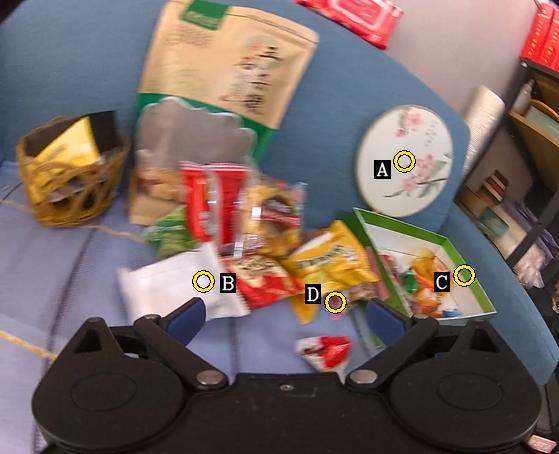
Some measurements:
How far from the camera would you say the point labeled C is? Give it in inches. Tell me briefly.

17.2 in or so.

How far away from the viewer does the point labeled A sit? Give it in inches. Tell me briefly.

About 14.9 in from the camera.

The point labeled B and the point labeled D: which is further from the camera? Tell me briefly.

The point labeled D sits farther back.

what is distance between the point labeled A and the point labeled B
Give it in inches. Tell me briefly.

~13.9 in

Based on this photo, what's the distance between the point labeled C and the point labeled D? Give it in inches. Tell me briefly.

They're about 12.8 in apart.

